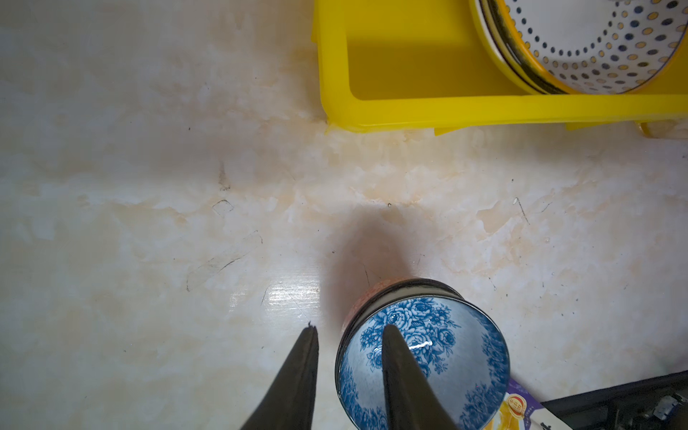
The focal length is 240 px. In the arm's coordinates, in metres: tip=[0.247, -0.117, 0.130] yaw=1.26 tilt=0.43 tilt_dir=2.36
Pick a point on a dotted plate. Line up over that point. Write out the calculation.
Dotted plate: pixel (603, 45)
Where the gripper would land: (315, 254)
Error right in the picture ≈ 0.255 m
Error up in the picture ≈ 0.175 m
Picture right, in the arm's axes = (cos(yaw), sin(yaw)) = (cos(1.26), sin(1.26)) = (0.306, 0.952)
Picture up, in the arm's axes = (-sin(yaw), cos(yaw)) = (-0.952, 0.306)
Move = error right × picture right + error up × picture up = 0.255 × (0.306, 0.952) + 0.175 × (-0.952, 0.306) = (-0.089, 0.296) m
Target = tip + move = (0.247, -0.117) + (-0.089, 0.296) = (0.158, 0.179) m
Length of the move = √((-0.089)² + 0.296²) = 0.309 m
Lined up already (within 0.02 m)? 0.309 ≥ 0.02, so no
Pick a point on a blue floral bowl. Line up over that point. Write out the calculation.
Blue floral bowl: pixel (455, 339)
Where the gripper would land: (315, 254)
Error right in the picture ≈ 0.113 m
Error up in the picture ≈ -0.064 m
Picture right, in the arm's axes = (cos(yaw), sin(yaw)) = (cos(1.26), sin(1.26)) = (0.306, 0.952)
Picture up, in the arm's axes = (-sin(yaw), cos(yaw)) = (-0.952, 0.306)
Move = error right × picture right + error up × picture up = 0.113 × (0.306, 0.952) + (-0.064) × (-0.952, 0.306) = (0.096, 0.088) m
Target = tip + move = (0.247, -0.117) + (0.096, 0.088) = (0.343, -0.029) m
Length of the move = √(0.096² + 0.088²) = 0.130 m
Lined up already (within 0.02 m)? 0.130 ≥ 0.02, so no
